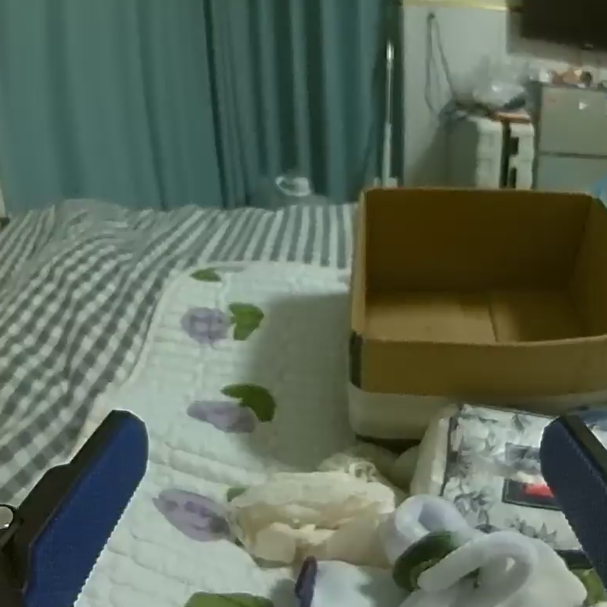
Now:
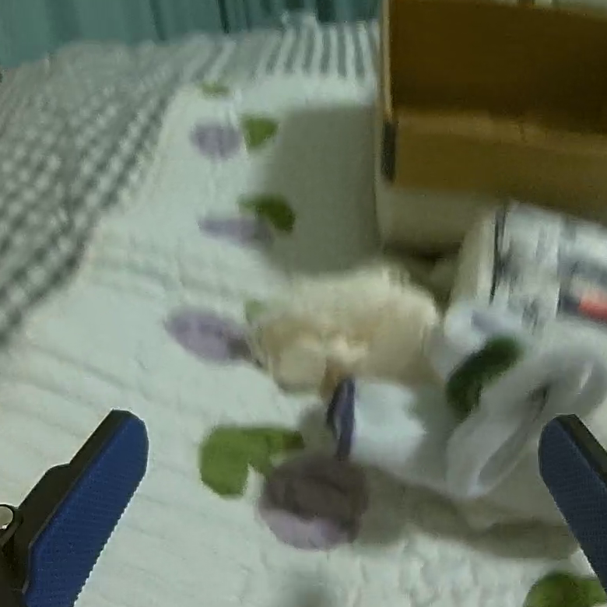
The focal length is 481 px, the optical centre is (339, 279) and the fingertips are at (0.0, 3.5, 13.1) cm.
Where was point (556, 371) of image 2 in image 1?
[483, 560]
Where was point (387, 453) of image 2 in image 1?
out of view
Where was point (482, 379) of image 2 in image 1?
[424, 564]
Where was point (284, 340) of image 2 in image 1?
[259, 523]
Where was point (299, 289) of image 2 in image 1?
[273, 478]
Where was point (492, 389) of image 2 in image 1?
[431, 572]
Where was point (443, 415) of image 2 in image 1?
[391, 593]
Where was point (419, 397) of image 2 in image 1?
[372, 577]
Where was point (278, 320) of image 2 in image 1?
[254, 506]
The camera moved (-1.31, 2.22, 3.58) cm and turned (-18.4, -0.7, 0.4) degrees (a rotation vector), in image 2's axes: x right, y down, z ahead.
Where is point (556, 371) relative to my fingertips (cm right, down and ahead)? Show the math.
Same point in image 1: (483, 560)
Lens distortion: large, but it has little effect on this depth
Without the rotation = (483, 560) rotated by (18.4, 0.7, -0.4) degrees = (473, 380)
Parallax in x = 473 − 556 = -83 px
Pixels from centre = 473 − 339 = 134 px
Depth = (focal length × move right − pixels from centre × move ahead) ÷ parallax = (481 × (-1.31) − 134 × 3.58) ÷ (-83) = (-630.11 − 479.72) ÷ (-83) = -1109.83 ÷ (-83) = 13.4 cm
Right of the camera ≈ 6.6 cm
Down from the camera ≈ 2.8 cm
Offset = (right, down, depth) − fingertips = (6.6, 2.8, 13.4) − (0.0, 3.5, 13.1) = (6.6, -0.7, 0.3) cm
Is that point where the fingertips would close? no
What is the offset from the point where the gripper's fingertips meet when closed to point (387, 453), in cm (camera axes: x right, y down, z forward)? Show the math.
Same point in image 1: out of view, so can't triangulate
Estimated depth ≈ 16.2 cm
Right of the camera ≈ 1.7 cm
Down from the camera ≈ 6.2 cm
Offset = (right, down, depth) − fingertips = (1.7, 6.2, 16.2) − (0.0, 3.5, 13.1) = (1.7, 2.7, 3.1) cm
Is that point where the fingertips would close? no
